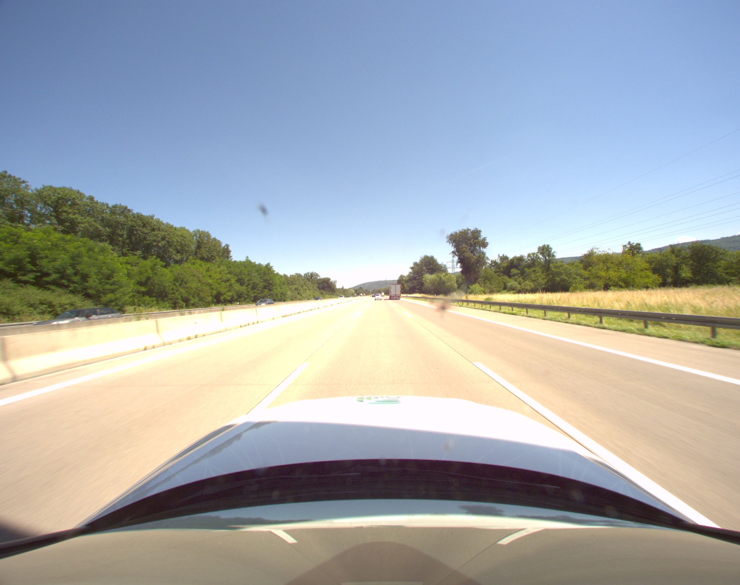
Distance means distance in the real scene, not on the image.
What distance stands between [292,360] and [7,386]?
15.7ft

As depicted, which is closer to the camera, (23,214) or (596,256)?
(596,256)

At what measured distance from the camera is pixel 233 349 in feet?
26.0

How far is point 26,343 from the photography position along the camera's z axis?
217 inches

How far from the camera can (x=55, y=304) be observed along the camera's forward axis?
2511cm

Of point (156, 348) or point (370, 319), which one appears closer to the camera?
point (156, 348)

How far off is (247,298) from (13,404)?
61.3 m

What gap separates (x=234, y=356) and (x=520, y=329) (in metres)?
10.2

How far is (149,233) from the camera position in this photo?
256ft

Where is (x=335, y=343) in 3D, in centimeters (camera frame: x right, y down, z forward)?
(-121, 160, 852)

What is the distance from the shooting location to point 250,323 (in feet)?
47.8

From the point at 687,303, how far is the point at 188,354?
20.8 meters

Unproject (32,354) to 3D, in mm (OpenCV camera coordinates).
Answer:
(-6896, 1255, 5565)

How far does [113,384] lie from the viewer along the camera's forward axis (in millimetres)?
4863

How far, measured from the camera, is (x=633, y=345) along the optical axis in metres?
7.50

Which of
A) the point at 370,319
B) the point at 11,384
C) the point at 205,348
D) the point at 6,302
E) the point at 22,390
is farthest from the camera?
the point at 6,302

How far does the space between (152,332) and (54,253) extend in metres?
35.8

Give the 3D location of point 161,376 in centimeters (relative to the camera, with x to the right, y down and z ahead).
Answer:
(-415, 164, 537)

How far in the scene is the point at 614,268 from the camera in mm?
48524

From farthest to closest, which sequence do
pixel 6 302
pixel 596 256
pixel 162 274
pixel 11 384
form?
pixel 596 256 > pixel 162 274 > pixel 6 302 > pixel 11 384

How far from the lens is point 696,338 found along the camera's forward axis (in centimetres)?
793

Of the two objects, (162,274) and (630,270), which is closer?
(162,274)

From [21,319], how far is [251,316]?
23167mm
